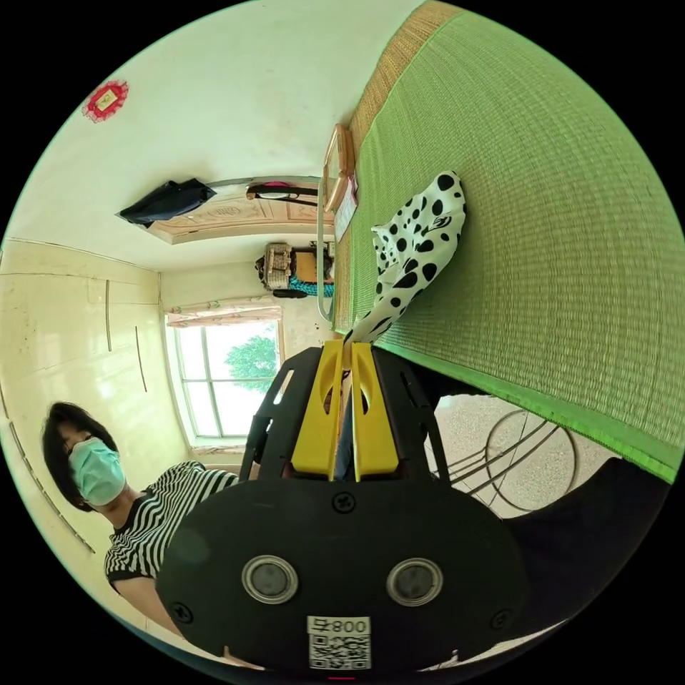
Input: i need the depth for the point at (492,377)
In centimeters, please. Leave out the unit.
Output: 17.4
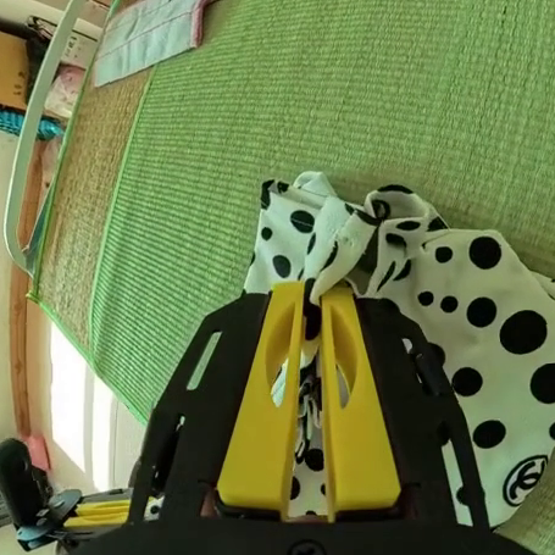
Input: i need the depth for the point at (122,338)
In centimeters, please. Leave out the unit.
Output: 41.3
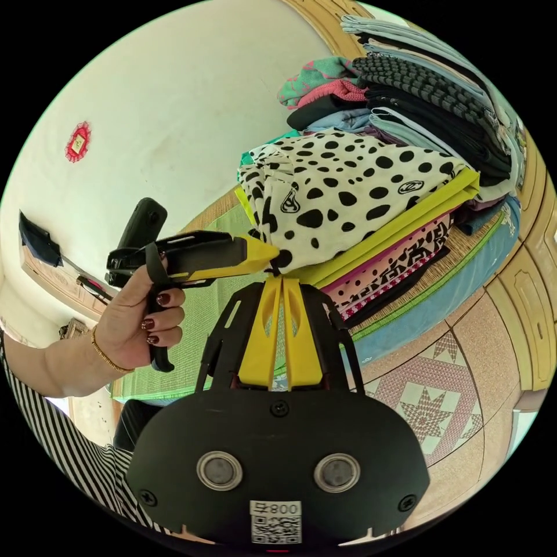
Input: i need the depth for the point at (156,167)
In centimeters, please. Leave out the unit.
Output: 58.0
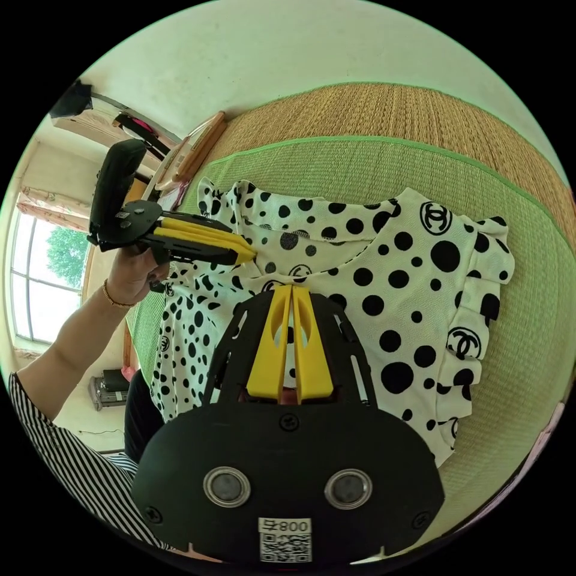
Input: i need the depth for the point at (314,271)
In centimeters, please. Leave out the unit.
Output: 18.2
